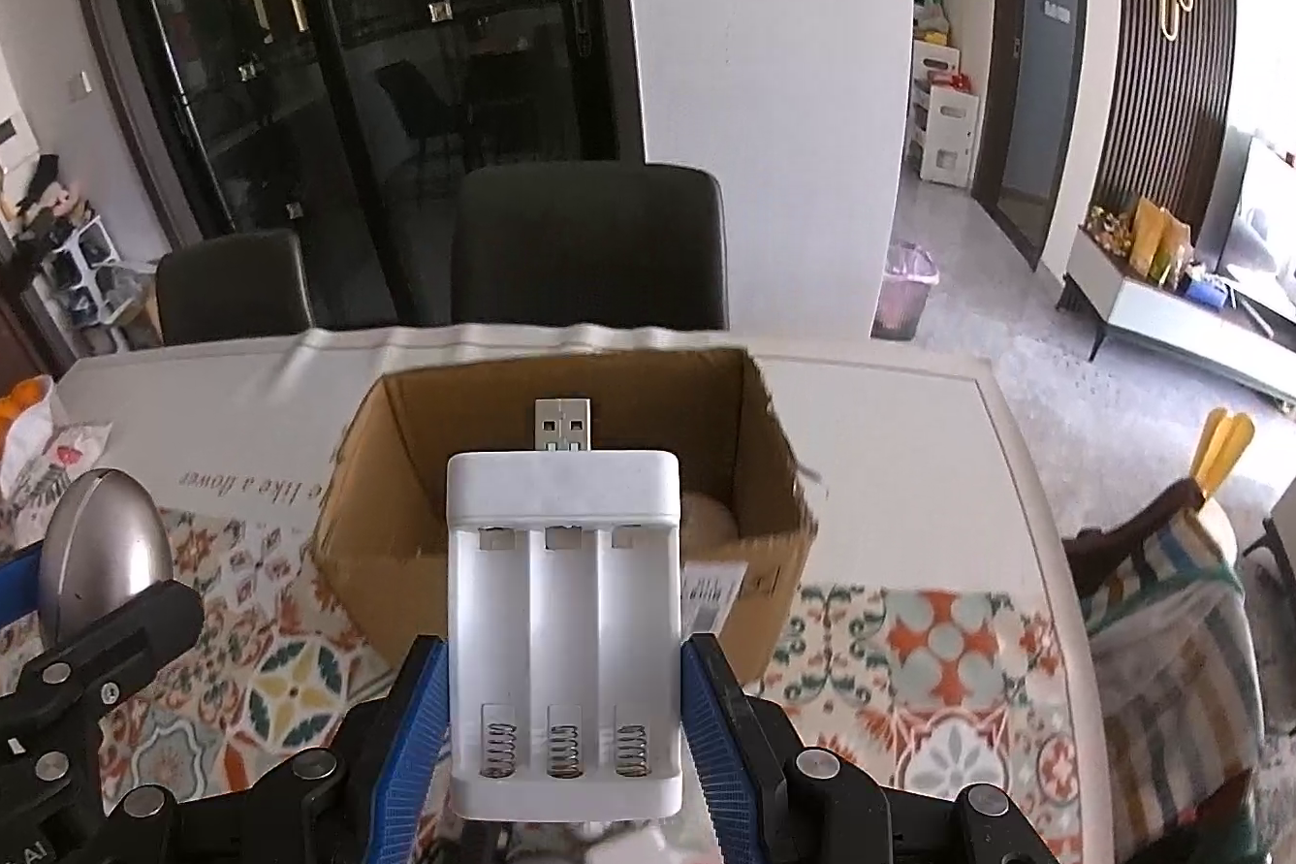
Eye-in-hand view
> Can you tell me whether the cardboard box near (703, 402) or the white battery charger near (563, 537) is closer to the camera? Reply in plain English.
Between the cardboard box near (703, 402) and the white battery charger near (563, 537), the lens is nearest to the white battery charger.
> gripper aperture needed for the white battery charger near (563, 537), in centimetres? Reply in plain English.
The white battery charger near (563, 537) has a width of 4.5cm.
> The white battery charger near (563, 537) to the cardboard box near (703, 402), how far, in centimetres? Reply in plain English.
Straight-line distance, the white battery charger near (563, 537) to the cardboard box near (703, 402): 27.3cm.
